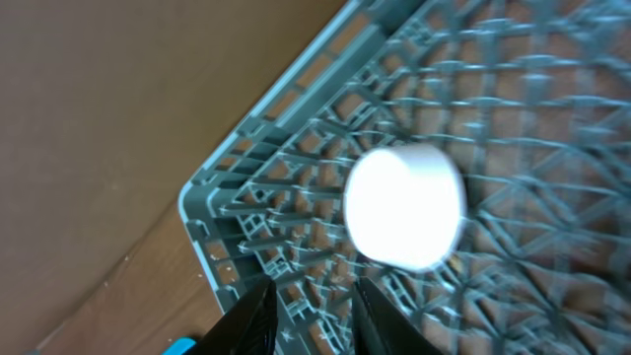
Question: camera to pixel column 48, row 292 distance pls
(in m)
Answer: 0.608

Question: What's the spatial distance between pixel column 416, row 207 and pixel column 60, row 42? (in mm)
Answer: 339

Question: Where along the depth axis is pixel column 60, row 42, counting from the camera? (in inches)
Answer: 10.9

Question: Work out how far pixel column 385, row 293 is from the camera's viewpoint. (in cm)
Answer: 35.5

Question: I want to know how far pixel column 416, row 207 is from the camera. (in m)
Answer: 0.265

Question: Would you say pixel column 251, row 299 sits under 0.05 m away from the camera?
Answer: no

